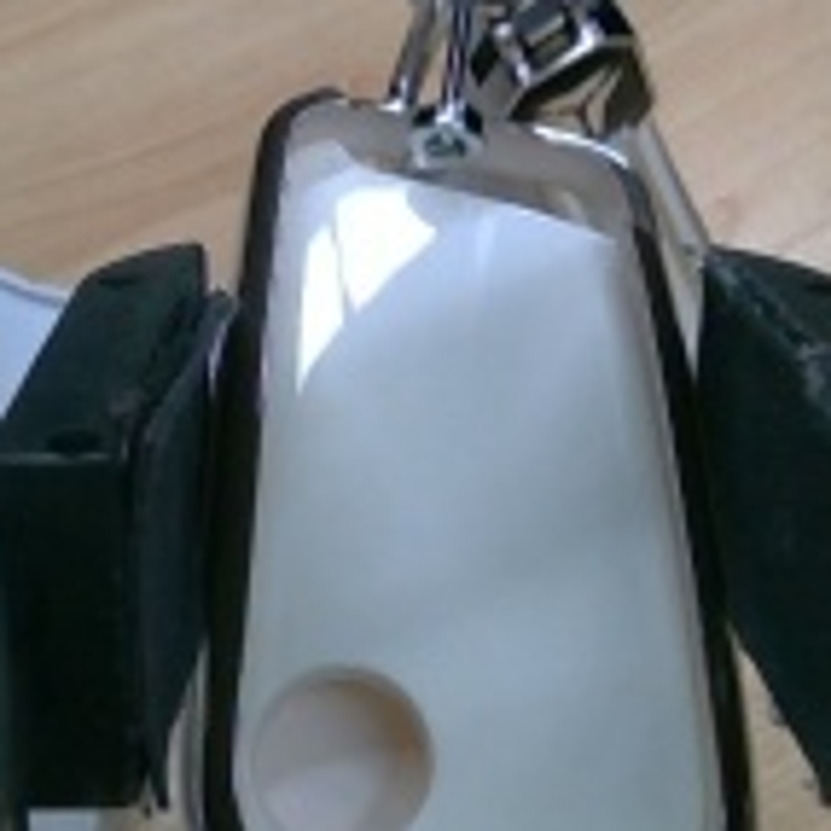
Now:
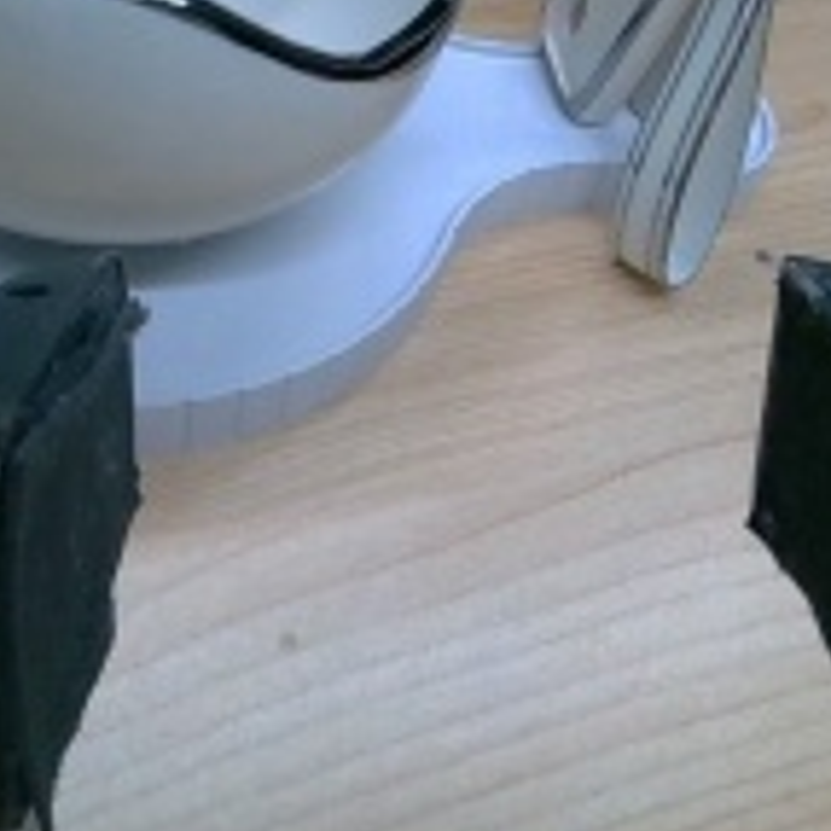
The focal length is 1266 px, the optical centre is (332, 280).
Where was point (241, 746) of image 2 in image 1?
out of view
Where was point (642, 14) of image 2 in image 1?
hidden
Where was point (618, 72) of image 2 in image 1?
hidden
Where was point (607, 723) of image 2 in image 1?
out of view
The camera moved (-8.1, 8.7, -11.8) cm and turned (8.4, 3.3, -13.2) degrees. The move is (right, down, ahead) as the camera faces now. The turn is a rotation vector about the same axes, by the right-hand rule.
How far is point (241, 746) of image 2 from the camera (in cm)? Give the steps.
Match in image 1: out of view, so can't triangulate
Depth ≈ 20.5 cm
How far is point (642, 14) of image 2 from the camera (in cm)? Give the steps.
Match in image 1: hidden, so can't triangulate
Depth ≈ 29.0 cm
